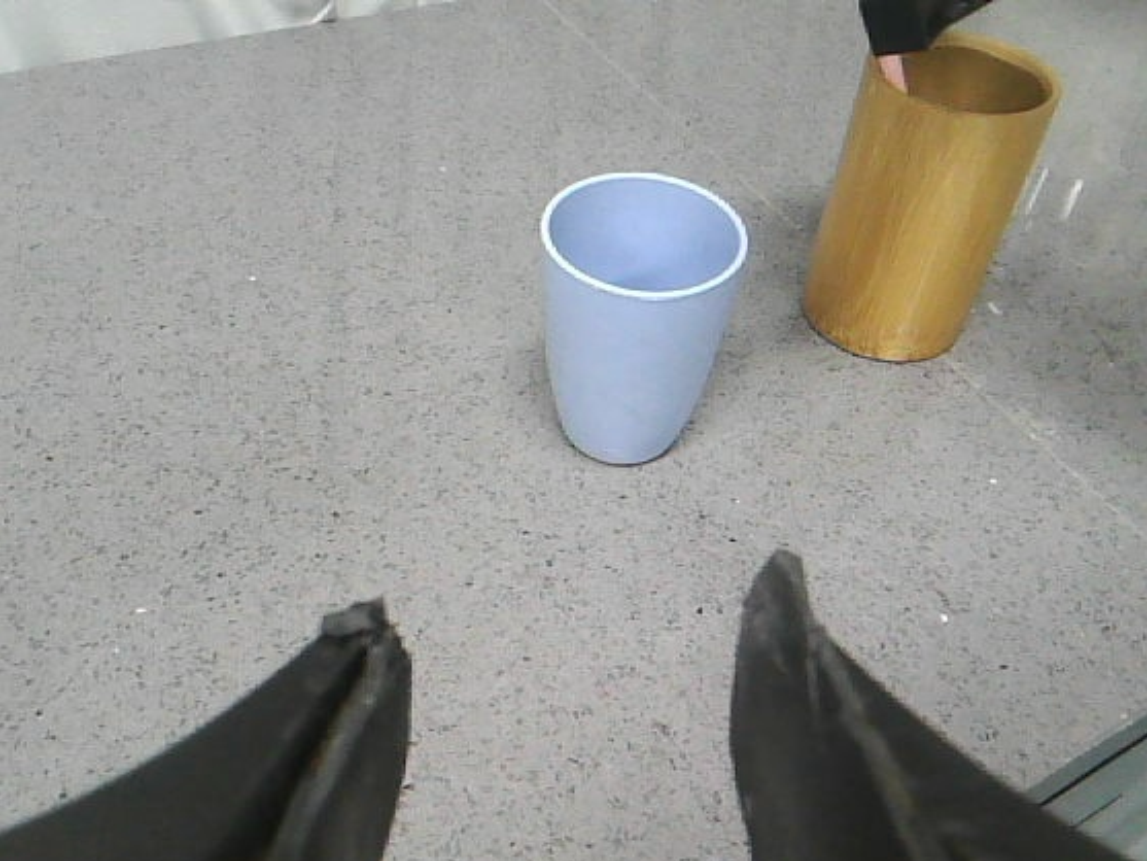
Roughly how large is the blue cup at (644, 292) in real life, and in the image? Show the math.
Actual size ~ 11.8 cm
Edge pixels: (644, 174), (644, 460)
Size in the image = 460 - 174 = 286 px
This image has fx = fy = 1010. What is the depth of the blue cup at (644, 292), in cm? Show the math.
Depth = focal length * actual size / size in the image = 1010 * 11.8 / 286 = 41.7 cm
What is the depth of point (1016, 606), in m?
0.404
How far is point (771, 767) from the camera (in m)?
0.107
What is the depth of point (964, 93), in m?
0.473
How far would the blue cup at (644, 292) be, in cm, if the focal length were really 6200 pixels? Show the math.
Depth = focal length * actual size / size in the image = 6200 * 11.8 / 286 = 255.8 cm
